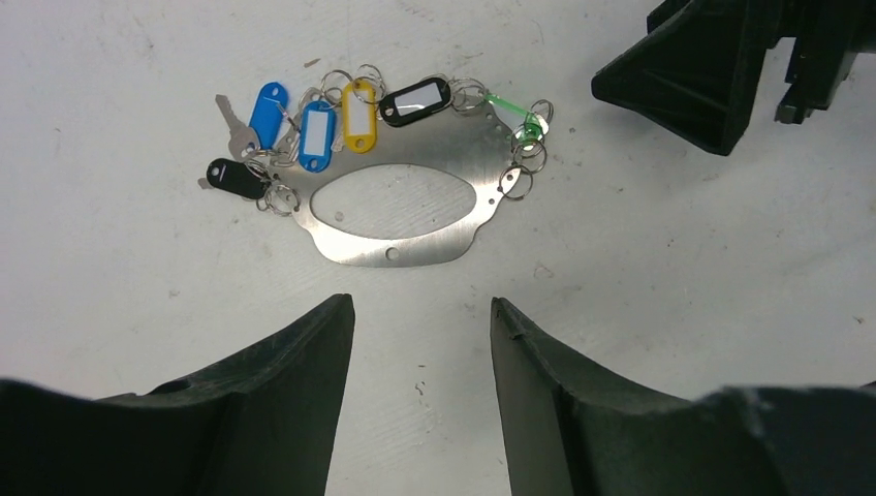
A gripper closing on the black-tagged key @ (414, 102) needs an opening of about 2.4 cm.
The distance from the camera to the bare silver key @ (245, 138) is 31.8 cm.
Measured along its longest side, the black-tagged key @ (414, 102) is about 4.9 cm.
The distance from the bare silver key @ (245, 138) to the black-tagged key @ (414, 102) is 12.4 cm.
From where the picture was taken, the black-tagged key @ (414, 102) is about 30.3 cm away.
